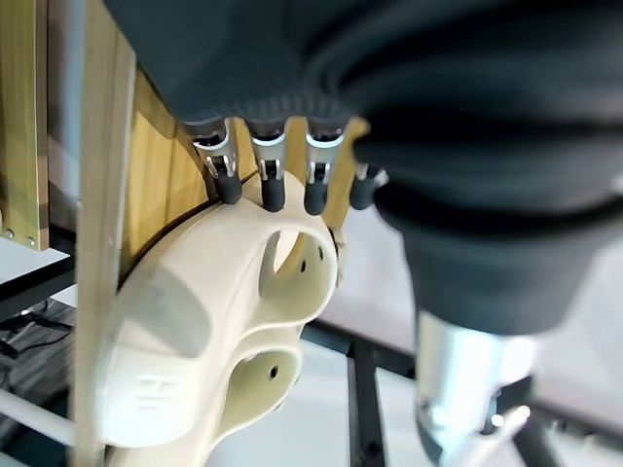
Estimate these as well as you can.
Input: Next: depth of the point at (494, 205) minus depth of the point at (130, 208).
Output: -1.2in
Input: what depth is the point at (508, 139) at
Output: 2.0in
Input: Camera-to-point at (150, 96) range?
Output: 3.1in
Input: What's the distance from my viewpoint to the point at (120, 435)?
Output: 4.2in
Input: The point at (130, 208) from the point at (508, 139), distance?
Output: 3.9in
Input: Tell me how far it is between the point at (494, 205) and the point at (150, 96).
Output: 3.4in
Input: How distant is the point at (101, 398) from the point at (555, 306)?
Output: 5.5in
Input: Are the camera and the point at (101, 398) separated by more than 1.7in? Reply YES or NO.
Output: YES
